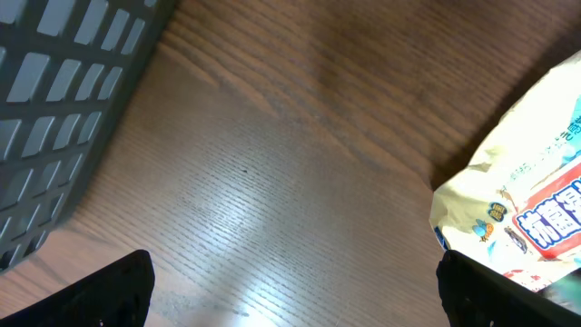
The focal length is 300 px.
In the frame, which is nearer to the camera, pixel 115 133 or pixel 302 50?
pixel 302 50

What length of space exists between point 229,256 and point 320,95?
168 millimetres

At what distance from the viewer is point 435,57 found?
23.6 cm

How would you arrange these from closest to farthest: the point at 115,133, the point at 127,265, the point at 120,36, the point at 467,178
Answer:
the point at 127,265 < the point at 120,36 < the point at 467,178 < the point at 115,133

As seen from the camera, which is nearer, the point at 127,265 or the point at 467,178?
the point at 127,265

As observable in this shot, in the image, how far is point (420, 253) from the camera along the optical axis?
26.4 cm

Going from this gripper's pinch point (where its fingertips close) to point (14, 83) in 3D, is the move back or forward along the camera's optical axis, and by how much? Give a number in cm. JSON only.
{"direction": "forward", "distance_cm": 3.4}

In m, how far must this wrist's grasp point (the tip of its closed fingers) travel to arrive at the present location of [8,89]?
0.144

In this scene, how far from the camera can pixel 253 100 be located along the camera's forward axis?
251mm

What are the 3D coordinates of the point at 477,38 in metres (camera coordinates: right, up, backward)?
(0.147, 0.100, -0.232)

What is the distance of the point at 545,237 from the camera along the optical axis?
0.711 ft

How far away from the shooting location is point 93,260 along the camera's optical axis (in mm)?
286

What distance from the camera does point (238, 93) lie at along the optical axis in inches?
9.88

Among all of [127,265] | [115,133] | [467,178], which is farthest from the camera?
[115,133]

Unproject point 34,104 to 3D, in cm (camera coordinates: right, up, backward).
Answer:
(-13.1, 3.1, -14.8)

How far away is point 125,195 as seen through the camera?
27.3 cm

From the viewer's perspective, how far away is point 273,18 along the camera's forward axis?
23.9 centimetres

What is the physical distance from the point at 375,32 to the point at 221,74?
13.1 cm

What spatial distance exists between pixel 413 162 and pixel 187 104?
201 millimetres

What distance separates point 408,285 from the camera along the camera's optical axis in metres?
0.269

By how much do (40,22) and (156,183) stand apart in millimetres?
166

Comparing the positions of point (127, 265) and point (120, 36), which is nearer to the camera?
point (127, 265)

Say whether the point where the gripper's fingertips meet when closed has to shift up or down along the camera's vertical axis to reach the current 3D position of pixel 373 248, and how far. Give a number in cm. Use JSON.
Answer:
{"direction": "down", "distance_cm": 4.2}

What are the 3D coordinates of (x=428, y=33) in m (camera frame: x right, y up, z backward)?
(0.109, 0.105, -0.234)

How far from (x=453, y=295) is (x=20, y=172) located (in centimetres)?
22.1

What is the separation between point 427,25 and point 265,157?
0.169m

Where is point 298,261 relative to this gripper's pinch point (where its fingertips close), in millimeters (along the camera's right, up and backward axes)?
(6, -56, -177)
